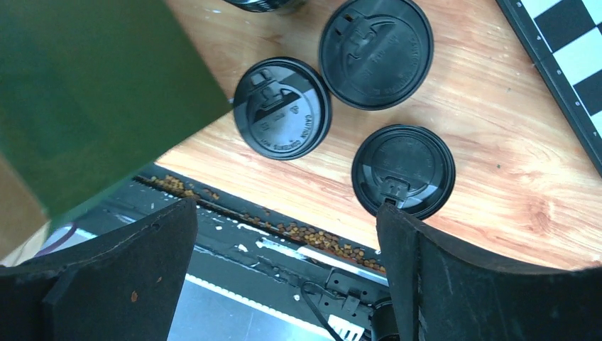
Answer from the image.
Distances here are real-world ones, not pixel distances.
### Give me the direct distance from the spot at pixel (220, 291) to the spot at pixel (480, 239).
Approximately 14.4 inches

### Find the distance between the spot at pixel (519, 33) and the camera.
Approximately 10.9 inches

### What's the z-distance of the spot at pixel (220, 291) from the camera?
Approximately 18.2 inches

